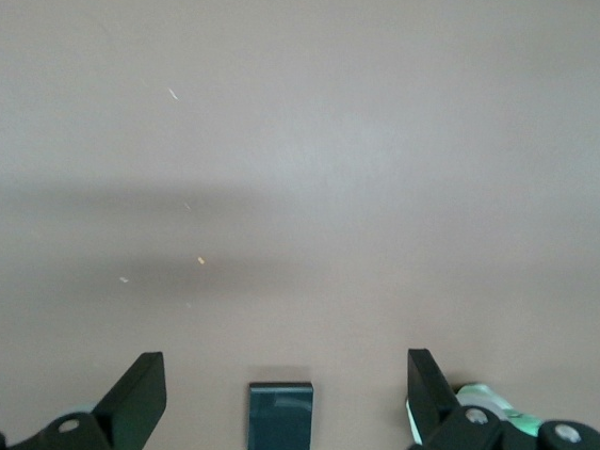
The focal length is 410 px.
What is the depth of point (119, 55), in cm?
40.8
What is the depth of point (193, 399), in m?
0.452
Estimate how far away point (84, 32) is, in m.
0.402
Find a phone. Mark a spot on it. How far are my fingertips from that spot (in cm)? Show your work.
Where the fingertips would meet: pixel (286, 357), depth ≈ 16.4 cm
Phone: pixel (280, 417), depth ≈ 45.0 cm
Forward = object depth - fingertip depth = 45.0 - 16.4 = 28.6 cm
Right of the fingertips ≈ -2.5 cm
Down from the fingertips ≈ 17.1 cm
Distance = sqrt(forward^2 + right^2 + down^2) = sqrt(28.6^2 + (-2.5)^2 + 17.1^2) = 33.4 cm
